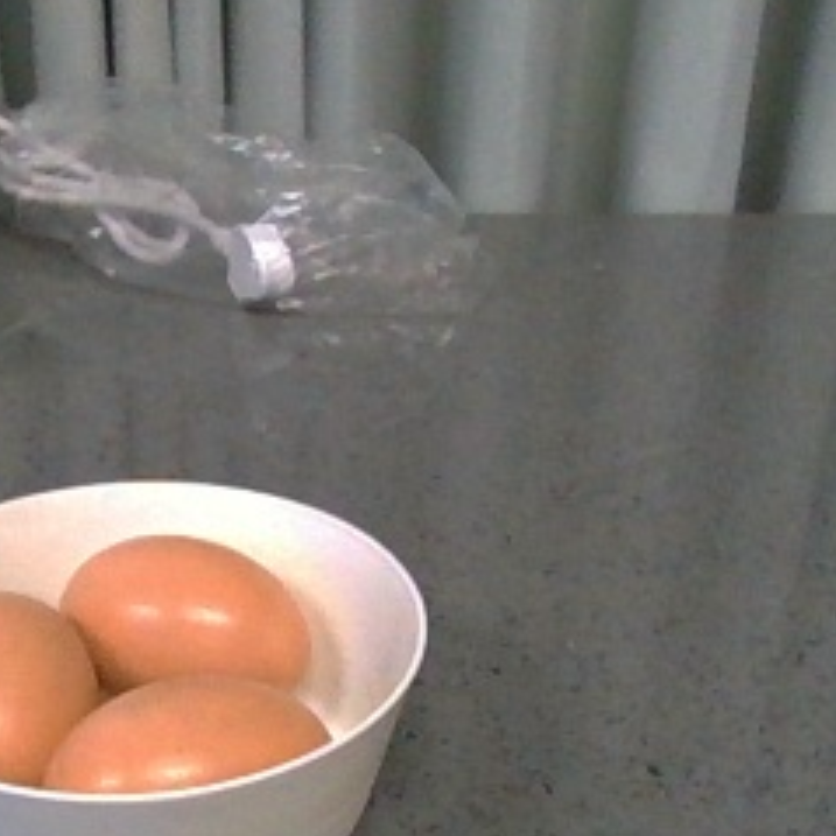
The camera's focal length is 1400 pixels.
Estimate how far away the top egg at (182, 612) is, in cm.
30.6
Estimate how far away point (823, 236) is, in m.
0.66
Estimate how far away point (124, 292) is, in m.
0.60
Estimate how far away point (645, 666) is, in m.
0.35
